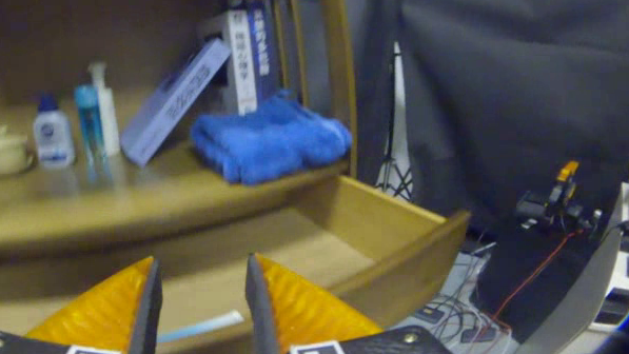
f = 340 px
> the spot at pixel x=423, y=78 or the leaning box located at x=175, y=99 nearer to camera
the leaning box located at x=175, y=99
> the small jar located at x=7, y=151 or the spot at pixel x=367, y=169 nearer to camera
the small jar located at x=7, y=151
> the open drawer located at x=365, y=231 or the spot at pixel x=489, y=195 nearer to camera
the open drawer located at x=365, y=231
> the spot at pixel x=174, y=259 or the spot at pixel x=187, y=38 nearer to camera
the spot at pixel x=174, y=259
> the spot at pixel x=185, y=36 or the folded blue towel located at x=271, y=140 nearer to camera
the folded blue towel located at x=271, y=140
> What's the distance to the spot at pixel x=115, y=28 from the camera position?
approximately 51.0 centimeters
